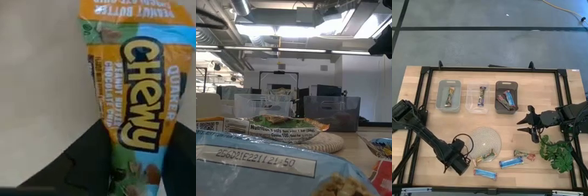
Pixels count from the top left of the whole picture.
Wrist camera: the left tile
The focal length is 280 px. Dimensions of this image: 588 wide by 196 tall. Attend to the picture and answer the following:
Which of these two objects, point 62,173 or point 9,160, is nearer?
point 62,173

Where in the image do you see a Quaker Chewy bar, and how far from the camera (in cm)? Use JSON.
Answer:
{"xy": [134, 109], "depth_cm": 8.4}

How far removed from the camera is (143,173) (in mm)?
88

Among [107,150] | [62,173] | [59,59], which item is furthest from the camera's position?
[59,59]

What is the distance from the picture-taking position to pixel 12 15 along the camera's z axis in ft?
0.339

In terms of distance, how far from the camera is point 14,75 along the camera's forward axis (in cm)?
11.1

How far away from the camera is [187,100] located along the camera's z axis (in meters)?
0.113

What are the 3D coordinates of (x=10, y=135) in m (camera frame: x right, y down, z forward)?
(-0.037, 0.016, 0.121)

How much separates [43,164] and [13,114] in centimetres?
2.6

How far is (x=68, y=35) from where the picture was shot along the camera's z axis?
10.6 cm

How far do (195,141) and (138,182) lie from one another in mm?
22

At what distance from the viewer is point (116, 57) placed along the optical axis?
0.267 feet

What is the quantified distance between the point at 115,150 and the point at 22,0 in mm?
63

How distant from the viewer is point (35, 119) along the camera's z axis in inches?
4.63

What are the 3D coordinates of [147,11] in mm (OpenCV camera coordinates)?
(15, -26, 82)

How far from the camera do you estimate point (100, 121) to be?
0.100 meters

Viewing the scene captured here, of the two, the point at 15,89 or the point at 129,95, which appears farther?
the point at 15,89

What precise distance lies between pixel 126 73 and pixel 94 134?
22mm
